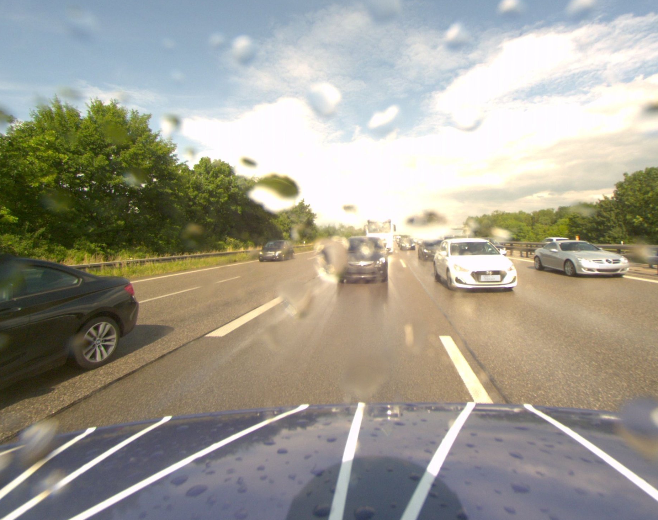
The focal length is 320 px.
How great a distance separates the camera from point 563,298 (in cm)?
769

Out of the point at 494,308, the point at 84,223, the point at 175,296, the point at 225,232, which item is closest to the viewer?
the point at 494,308

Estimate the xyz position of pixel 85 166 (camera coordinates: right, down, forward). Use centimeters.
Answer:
(-1208, -471, 1735)

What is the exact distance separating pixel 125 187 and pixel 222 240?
13.2 metres

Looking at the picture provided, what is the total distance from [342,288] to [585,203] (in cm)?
6412

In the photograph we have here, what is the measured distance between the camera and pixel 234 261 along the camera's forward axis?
986 inches

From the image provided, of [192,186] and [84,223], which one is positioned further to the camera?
[192,186]

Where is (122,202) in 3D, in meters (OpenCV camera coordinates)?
(-12.51, -3.58, 21.09)

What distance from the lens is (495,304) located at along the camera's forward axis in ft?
24.2

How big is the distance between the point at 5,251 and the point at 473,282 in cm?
1719

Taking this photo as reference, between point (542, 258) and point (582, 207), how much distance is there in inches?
2207

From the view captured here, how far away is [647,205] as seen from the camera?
42.1 m

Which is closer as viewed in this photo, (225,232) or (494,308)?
(494,308)

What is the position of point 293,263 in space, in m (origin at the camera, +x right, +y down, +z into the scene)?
(-2.27, 0.22, 22.23)

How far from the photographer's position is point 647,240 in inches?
1515

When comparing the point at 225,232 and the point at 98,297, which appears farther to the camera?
the point at 225,232

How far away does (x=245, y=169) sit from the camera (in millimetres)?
34922

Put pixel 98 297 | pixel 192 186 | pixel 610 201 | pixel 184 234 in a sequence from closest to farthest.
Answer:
pixel 98 297 < pixel 184 234 < pixel 192 186 < pixel 610 201

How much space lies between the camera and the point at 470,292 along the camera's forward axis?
9069 millimetres

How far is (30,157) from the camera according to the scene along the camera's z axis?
1525 centimetres

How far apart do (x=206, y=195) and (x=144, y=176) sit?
7.50 meters

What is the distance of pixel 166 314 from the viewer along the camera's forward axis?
8008mm

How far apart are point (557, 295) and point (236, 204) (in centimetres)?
3056
